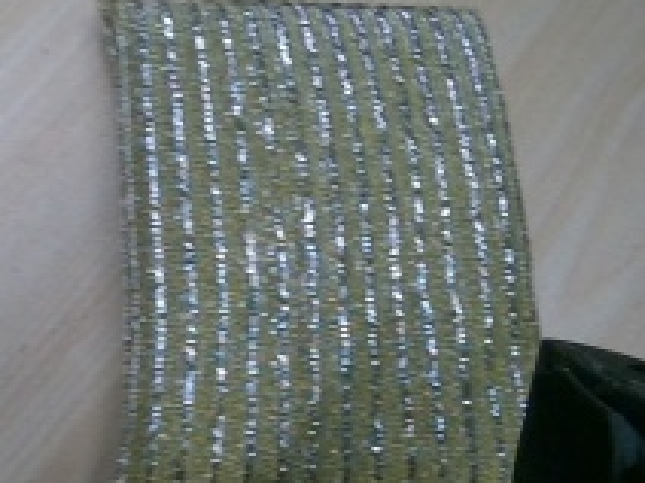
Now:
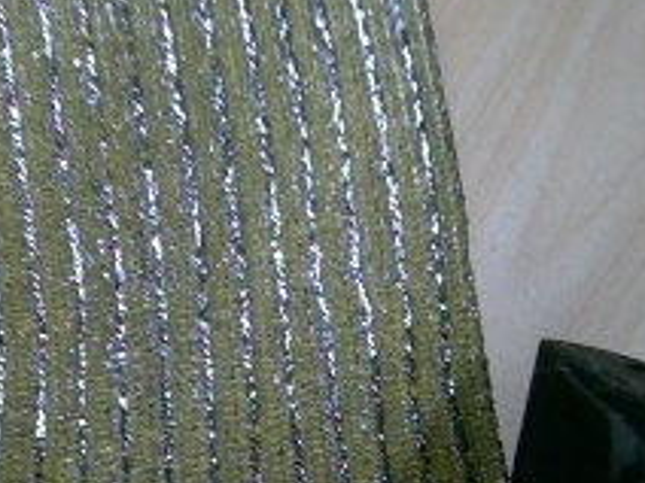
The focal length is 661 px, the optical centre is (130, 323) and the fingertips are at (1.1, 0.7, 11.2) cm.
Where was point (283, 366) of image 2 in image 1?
[396, 346]
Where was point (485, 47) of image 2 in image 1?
[540, 139]
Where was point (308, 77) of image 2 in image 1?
[421, 148]
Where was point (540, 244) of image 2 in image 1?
[579, 287]
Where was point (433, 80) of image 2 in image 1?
[508, 157]
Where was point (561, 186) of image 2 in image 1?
[596, 247]
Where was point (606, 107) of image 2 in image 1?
[631, 193]
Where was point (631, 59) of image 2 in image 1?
out of view
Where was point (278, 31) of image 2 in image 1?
[401, 115]
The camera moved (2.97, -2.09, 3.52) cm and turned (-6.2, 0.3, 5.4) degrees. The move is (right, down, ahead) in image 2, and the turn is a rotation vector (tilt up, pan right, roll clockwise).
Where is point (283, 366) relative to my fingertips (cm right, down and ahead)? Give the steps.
Same point in image 1: (396, 346)
Lens distortion: small
Without the rotation = (396, 346) rotated by (6.2, -0.3, -5.4) degrees = (391, 249)
Parallax in y = 249 - 366 = -117 px
Pixels from centre = 249 - 323 = -74 px
Depth = (focal length · move down - pixels from centre · move ahead) / parallax = (661 · (-2.09) - (-74) · 3.52) / (-117) = (-1381.49 - (-260.48)) / (-117) = -1121.01 / (-117) = 9.6 cm
Right of the camera = (x - centre x) · depth / focal length = (283 - 130) · 9.6 / 661 = 2.2 cm
Down from the camera = (y - centre y) · depth / focal length = (366 - 323) · 9.6 / 661 = 0.6 cm
From the fingertips = (right, down, depth) - fingertips = (2.2, 0.6, 9.6) - (1.1, 0.7, 11.2) = (1.1, -0.1, -1.6) cm
Between the fingers? yes
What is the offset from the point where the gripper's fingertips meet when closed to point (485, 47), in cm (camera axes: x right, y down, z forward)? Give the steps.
Same point in image 1: (540, 139)
Lens distortion: small
Without the rotation = (540, 139) rotated by (6.2, -0.3, -5.4) degrees = (528, 20)
Parallax in x = 528 - 485 = 43 px
Pixels from centre = 528 - 130 = 398 px
Depth = (focal length · move right - pixels from centre · move ahead) / parallax = (661 · 2.97 - 398 · 3.52) / 43 = (1963.17 - 1400.96) / 43 = 562.21 / 43 = 13.1 cm
Right of the camera = (x - centre x) · depth / focal length = (485 - 130) · 13.1 / 661 = 7.0 cm
Down from the camera = (y - centre y) · depth / focal length = (47 - 323) · 13.1 / 661 = -5.5 cm
From the fingertips = (right, down, depth) - fingertips = (7.0, -5.5, 13.1) - (1.1, 0.7, 11.2) = (5.9, -6.2, 1.9) cm
Between the fingers? no
